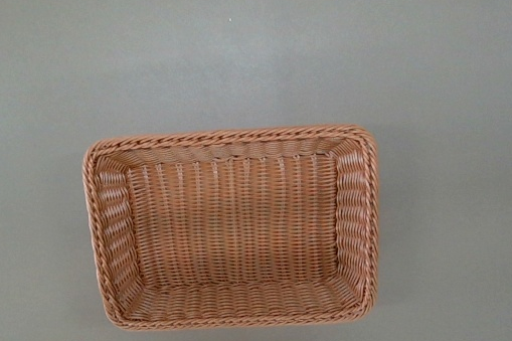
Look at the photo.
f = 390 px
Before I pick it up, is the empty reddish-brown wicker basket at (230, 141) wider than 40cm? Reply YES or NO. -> NO
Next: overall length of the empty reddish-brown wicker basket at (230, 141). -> 33.9cm
